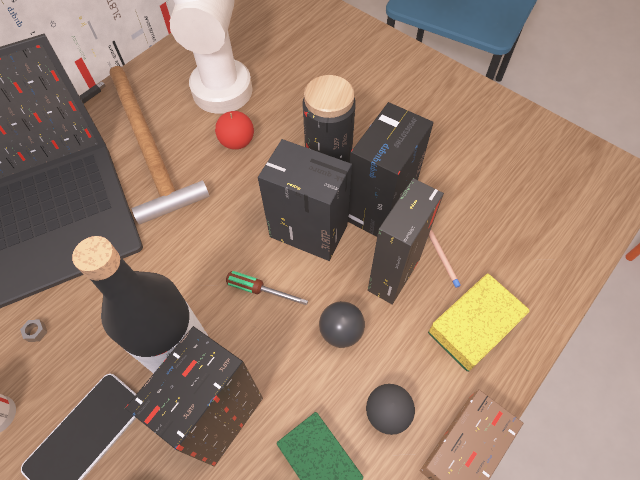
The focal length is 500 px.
depth of the sponge @ column 477, row 322 ... 63.0 cm
depth of the box @ column 385, row 164 ... 59.3 cm
depth of the surface at column 408, row 295 ... 68.7 cm
depth of the phone @ column 83, row 434 ... 59.7 cm
